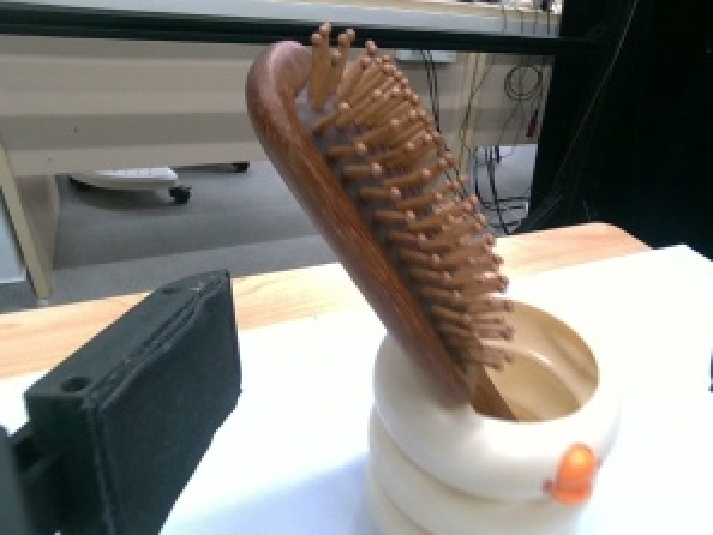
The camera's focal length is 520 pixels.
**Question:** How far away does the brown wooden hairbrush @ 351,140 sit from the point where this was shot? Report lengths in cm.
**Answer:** 13.5cm

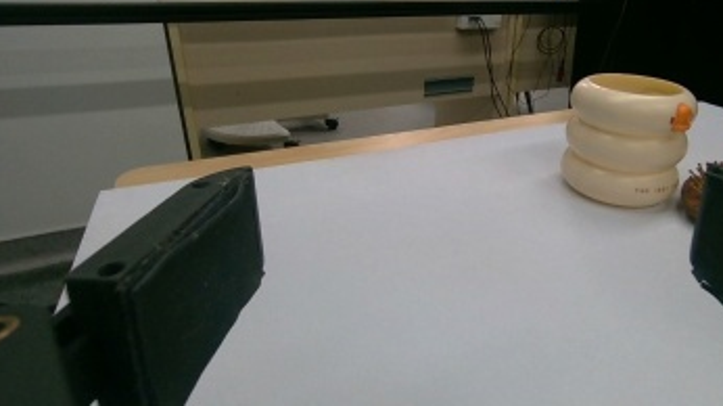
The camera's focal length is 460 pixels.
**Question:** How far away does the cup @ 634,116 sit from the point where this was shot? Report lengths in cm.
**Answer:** 35.6cm

